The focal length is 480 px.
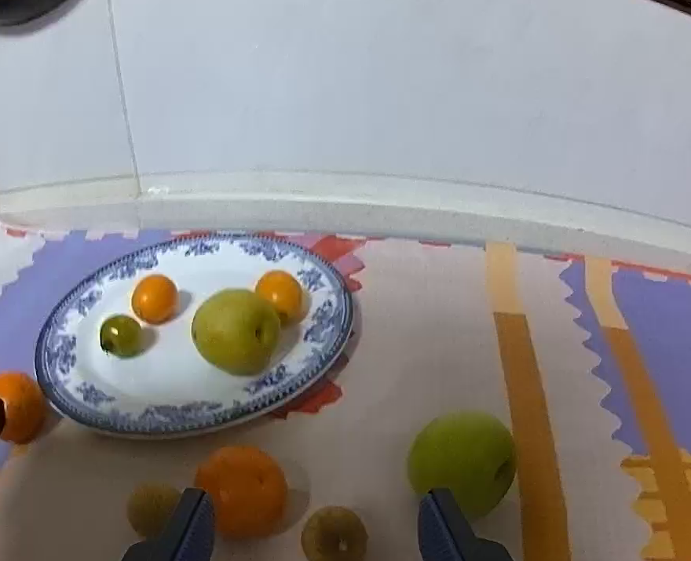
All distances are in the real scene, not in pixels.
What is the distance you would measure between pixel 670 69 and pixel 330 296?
0.331 meters

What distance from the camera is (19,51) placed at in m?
0.350

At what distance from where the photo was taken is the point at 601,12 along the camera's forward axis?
11.30 inches

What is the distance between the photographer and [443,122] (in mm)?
360

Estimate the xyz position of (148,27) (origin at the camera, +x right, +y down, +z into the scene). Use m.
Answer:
(-0.155, -0.217, 0.340)

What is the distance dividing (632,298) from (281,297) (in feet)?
0.929

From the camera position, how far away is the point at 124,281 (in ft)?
1.178

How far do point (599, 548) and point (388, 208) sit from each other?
28.9cm

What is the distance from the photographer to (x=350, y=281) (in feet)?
1.182

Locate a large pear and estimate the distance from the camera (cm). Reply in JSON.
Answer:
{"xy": [237, 330], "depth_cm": 25.6}

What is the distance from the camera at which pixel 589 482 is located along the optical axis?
215 mm

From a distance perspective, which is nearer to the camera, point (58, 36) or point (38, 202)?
point (58, 36)

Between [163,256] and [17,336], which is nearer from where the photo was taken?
[17,336]

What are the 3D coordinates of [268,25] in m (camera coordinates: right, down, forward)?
(-0.055, -0.200, 0.334)

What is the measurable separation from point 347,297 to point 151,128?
236 mm

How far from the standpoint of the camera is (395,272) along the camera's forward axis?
37.0 cm

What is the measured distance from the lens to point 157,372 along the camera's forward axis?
278 millimetres

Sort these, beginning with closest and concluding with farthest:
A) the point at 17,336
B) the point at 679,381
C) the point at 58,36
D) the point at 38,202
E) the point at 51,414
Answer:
1. the point at 51,414
2. the point at 679,381
3. the point at 17,336
4. the point at 58,36
5. the point at 38,202

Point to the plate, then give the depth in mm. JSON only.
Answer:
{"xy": [184, 420], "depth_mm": 233}

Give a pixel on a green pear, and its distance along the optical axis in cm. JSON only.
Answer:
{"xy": [461, 462], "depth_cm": 18.3}
